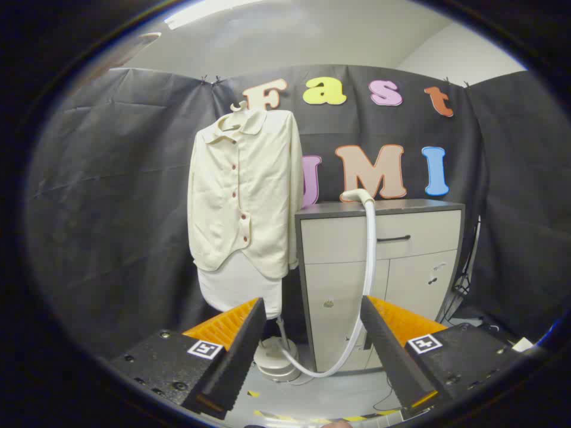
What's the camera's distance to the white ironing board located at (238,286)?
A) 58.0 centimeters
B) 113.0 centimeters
A

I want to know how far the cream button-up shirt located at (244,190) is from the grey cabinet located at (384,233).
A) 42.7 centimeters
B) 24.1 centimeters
A

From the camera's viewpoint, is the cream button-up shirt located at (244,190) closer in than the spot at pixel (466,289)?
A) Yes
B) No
A

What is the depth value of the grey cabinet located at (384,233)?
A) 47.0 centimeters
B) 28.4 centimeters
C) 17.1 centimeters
A

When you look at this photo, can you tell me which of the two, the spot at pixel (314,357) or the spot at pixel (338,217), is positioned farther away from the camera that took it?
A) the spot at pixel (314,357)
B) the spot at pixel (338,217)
A

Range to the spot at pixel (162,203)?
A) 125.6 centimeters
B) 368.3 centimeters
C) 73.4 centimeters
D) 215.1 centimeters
C

